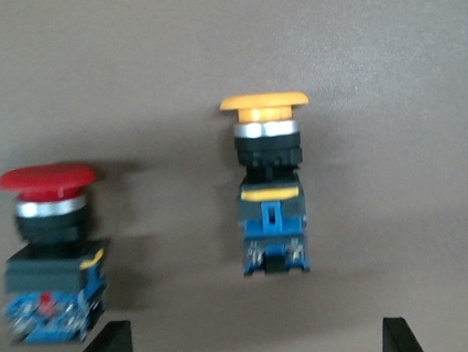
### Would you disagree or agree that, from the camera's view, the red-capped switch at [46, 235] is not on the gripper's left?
Disagree

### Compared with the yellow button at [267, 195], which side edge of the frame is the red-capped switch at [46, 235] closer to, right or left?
Left

